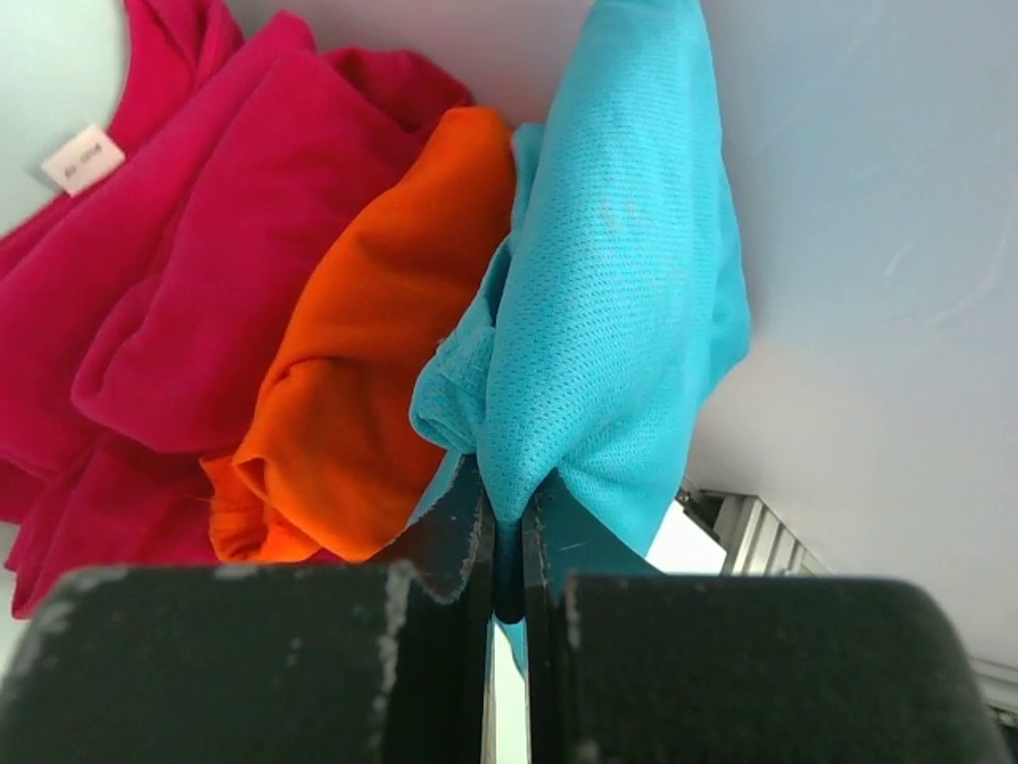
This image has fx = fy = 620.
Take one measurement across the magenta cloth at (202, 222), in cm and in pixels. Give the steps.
Physical size: about 22.6 cm
Endpoints: (12, 567), (309, 31)
Size in the image = sqrt((309 - 12)^2 + (567 - 31)^2) = 613 px
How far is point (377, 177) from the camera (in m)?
0.241
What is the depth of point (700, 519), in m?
0.517
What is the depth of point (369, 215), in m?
0.205
